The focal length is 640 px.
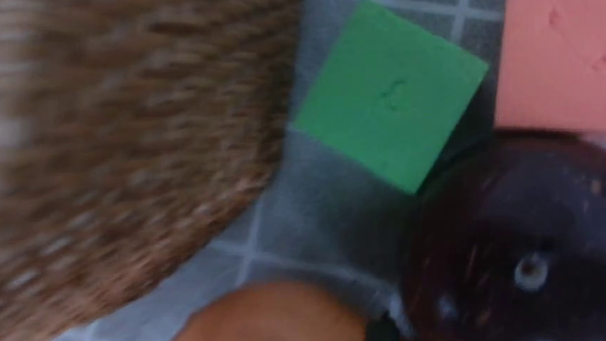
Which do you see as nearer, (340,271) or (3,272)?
(3,272)

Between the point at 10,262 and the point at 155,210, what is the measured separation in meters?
0.038

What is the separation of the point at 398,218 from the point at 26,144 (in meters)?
0.119

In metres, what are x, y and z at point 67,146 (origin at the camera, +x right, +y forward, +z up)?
(-0.035, 0.099, 0.003)

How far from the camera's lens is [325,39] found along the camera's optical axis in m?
0.193

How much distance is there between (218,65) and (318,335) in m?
0.066

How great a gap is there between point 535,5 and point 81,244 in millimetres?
108

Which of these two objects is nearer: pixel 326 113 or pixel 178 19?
pixel 178 19

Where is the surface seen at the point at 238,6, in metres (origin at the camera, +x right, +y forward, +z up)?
(-0.015, 0.149, 0.037)

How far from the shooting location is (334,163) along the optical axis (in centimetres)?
19.3

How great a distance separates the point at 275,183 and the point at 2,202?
11.5cm

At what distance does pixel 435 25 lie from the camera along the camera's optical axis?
0.604 ft

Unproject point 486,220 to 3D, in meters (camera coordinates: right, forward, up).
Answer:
(0.038, 0.133, -0.010)

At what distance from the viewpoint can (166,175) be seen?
131mm

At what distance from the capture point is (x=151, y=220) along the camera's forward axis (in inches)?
5.29

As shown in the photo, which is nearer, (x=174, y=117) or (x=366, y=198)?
(x=174, y=117)

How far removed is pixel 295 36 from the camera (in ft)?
0.628

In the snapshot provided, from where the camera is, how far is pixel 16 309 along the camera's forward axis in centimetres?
11.6

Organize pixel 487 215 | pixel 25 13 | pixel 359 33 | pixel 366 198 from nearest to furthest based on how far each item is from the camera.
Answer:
pixel 25 13, pixel 487 215, pixel 359 33, pixel 366 198

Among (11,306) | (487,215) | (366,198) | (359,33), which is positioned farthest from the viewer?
(366,198)

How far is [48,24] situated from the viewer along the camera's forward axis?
89mm

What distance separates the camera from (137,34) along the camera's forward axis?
4.39 inches
